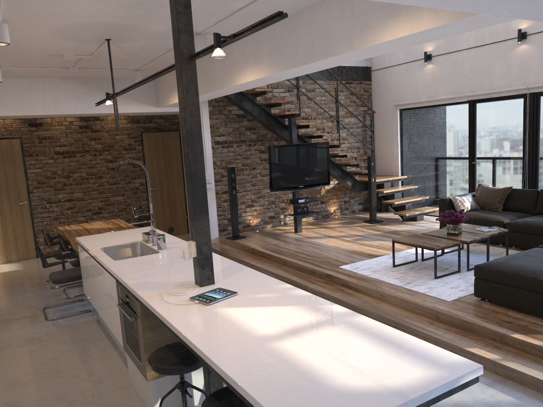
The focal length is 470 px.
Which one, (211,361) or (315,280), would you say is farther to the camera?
(315,280)

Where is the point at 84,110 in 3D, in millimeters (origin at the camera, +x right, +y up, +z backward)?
(-2733, 1467, -6876)

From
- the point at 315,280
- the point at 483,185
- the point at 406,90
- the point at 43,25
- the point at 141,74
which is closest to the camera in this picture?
the point at 43,25

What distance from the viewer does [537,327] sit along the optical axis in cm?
375

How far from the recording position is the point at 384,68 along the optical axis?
9283 millimetres

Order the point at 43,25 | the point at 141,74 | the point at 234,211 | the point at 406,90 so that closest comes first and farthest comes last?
the point at 43,25 < the point at 141,74 < the point at 234,211 < the point at 406,90

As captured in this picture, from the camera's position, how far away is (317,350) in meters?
2.02

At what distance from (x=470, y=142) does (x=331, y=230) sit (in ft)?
9.02

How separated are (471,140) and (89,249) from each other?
6.35m

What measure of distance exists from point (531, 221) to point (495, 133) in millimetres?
2104

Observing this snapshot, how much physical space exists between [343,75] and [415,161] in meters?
2.19

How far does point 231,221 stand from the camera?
25.9 feet

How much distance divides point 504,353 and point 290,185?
466 cm

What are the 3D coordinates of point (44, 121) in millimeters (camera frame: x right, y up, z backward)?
(-3957, 1562, -8188)

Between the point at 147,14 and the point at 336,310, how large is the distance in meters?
2.81

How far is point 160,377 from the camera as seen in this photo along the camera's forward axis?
314cm

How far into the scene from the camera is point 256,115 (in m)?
7.82

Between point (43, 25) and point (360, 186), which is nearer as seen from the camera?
point (43, 25)

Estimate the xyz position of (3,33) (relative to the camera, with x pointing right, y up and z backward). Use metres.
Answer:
(-2.07, 1.37, -3.65)

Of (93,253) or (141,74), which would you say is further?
(141,74)

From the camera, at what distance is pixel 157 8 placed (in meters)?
3.63

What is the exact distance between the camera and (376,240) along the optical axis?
7139 millimetres

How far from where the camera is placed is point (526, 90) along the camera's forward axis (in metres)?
6.93
